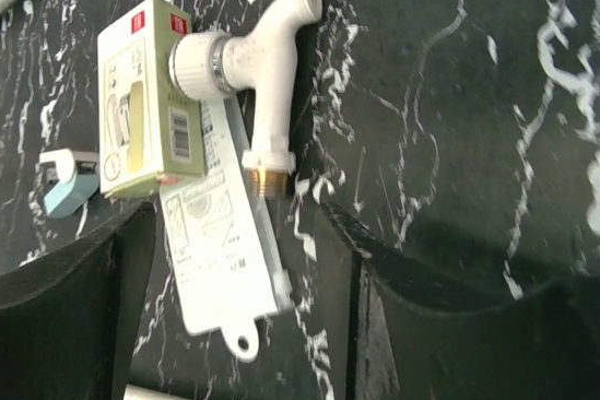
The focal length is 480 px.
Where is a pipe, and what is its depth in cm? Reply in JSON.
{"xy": [223, 63], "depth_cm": 24.8}
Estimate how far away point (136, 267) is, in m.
0.125
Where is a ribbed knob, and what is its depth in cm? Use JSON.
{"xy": [197, 74], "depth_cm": 25.1}
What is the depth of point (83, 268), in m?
0.089
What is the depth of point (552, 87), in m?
0.173
